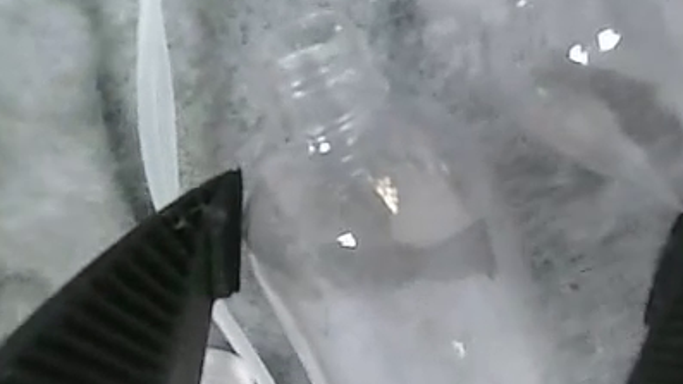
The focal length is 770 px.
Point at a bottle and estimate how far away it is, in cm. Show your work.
Pixel: (384, 250)
Opposite edges: (281, 321), (503, 212)
Span in pixels = √((503 − 281)² + (321 − 212)²) = 247 px
True span ≈ 4.6 cm
Depth = focal length × true span ÷ span in pixels = 770 × 4.6 ÷ 247 = 14.3 cm
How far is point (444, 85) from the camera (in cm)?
14.1
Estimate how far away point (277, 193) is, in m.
0.134
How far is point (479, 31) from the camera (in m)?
0.137
